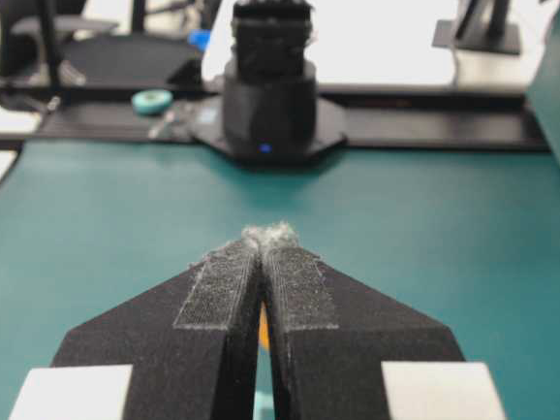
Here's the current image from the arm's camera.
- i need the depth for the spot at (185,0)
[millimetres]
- 2908 millimetres.
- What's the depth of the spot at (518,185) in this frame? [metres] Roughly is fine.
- 0.78 metres.
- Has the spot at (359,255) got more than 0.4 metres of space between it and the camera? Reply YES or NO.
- YES.
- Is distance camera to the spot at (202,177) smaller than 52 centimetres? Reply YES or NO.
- NO.
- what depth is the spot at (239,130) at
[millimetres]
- 789 millimetres.
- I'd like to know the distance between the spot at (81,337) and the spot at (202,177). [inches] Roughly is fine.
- 27 inches.
